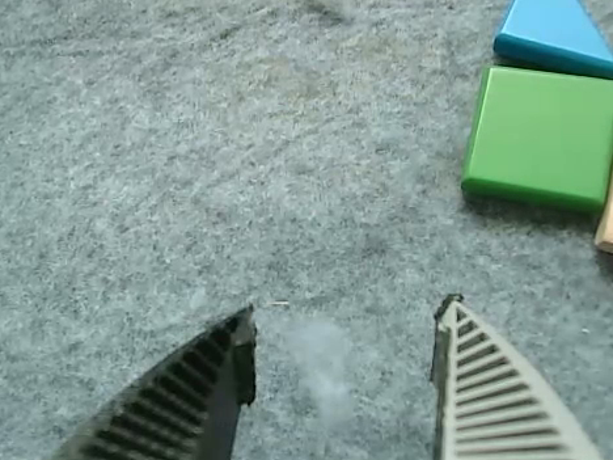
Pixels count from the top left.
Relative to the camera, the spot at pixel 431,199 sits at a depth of 6.6 inches.
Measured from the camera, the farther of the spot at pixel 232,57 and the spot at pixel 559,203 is the spot at pixel 232,57.
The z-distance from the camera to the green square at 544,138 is 6.1 inches.
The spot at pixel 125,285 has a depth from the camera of 6.9 inches.
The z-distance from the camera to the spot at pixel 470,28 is 7.1 inches.
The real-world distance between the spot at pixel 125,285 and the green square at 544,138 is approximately 4.9 inches.
